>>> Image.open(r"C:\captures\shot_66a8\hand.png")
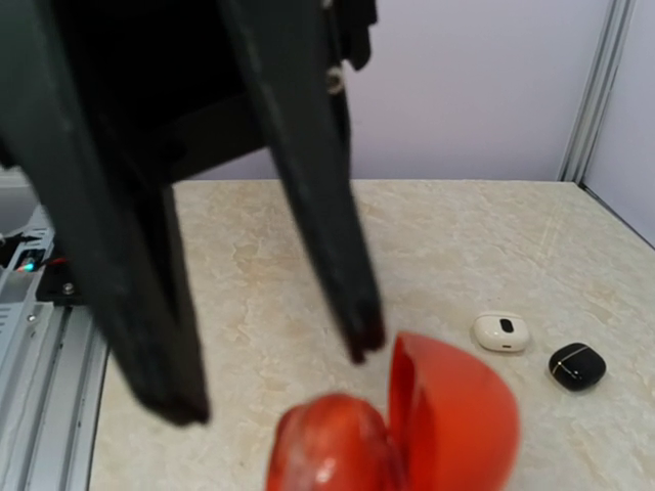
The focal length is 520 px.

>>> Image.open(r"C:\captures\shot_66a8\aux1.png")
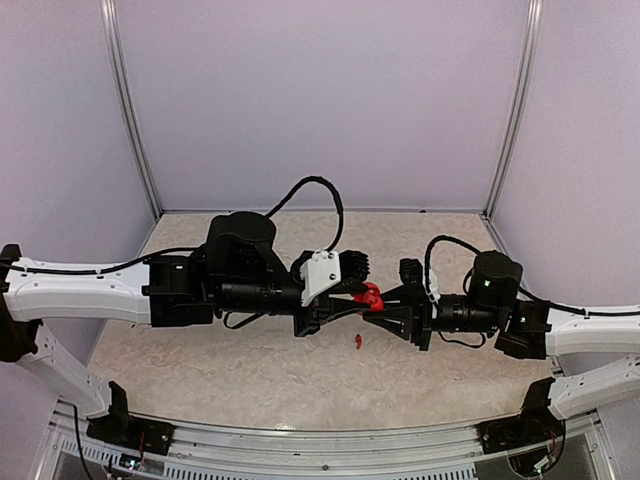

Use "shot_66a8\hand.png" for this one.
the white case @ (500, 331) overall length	0.054 meters.
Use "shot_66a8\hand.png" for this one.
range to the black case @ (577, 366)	0.436 meters.
